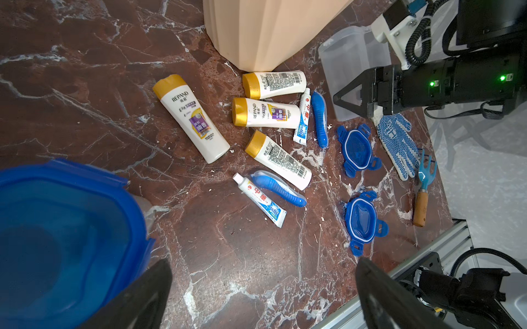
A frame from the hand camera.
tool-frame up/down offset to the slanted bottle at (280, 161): 41 mm down
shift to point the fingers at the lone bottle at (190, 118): 94 mm left and 28 mm up
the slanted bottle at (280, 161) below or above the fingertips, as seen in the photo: above
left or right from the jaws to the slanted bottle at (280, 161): right
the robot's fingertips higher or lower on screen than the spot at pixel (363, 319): higher
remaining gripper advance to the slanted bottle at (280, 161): 202 mm
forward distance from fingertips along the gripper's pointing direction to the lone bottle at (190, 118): 182 mm
